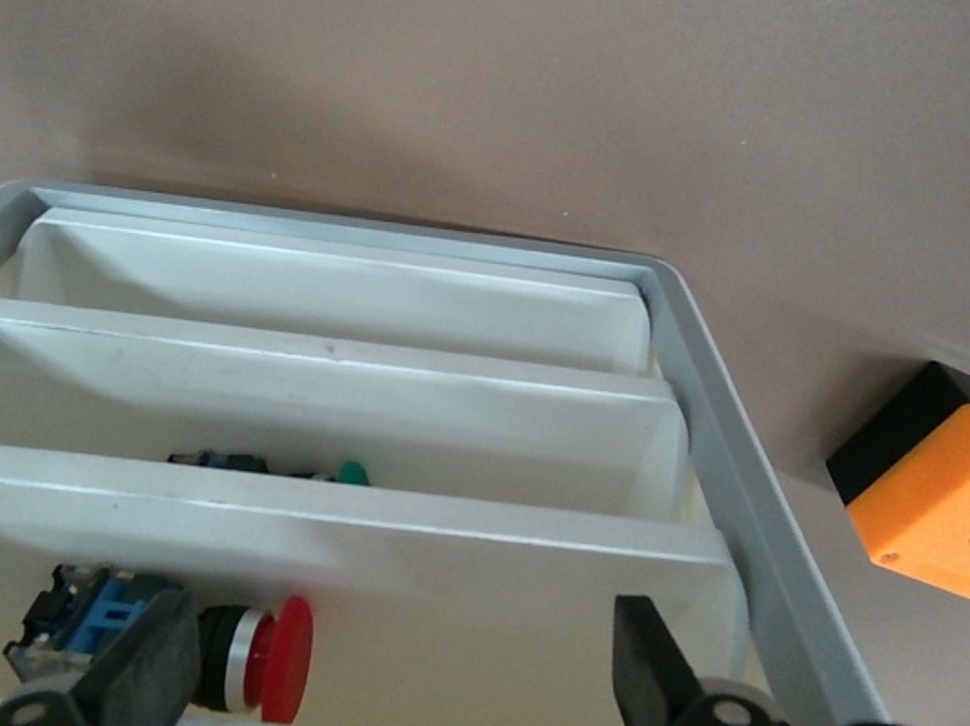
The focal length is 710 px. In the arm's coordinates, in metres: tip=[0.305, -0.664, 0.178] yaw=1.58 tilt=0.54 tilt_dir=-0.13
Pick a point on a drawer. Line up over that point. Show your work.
Drawer: at (317, 524)
Spot straight below the gripper: (407, 634)
Gap right in the picture ~ -0.028 m
Gap up in the picture ~ 0.003 m
Picture right, in the arm's axes = (cos(yaw), sin(yaw)) = (cos(1.58), sin(1.58)) = (-0.009, 1.000)
Picture up, in the arm's axes = (-sin(yaw), cos(yaw)) = (-1.000, -0.009)
Move = gap right * picture right + gap up * picture up = -0.028 * (-0.009, 1.000) + 0.003 * (-1.000, -0.009) = (-0.003, -0.028) m
Target = tip + move = (0.305, -0.664) + (-0.003, -0.028) = (0.302, -0.692) m
Distance to move = sqrt((-0.003)**2 + (-0.028)**2) = 0.028 m
Lined up before moving (within 0.02 m)? 0.028 >= 0.02, so no
